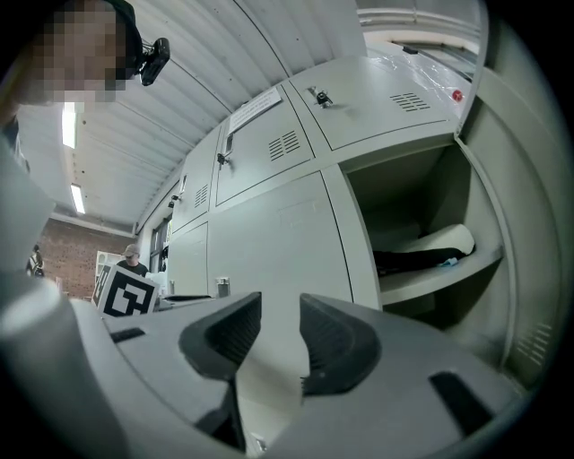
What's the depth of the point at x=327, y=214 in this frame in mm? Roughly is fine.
The camera is 187 mm from the point at x=327, y=214.

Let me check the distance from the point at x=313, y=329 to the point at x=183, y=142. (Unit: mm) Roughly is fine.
Estimated: 2139 mm.

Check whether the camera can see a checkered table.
no

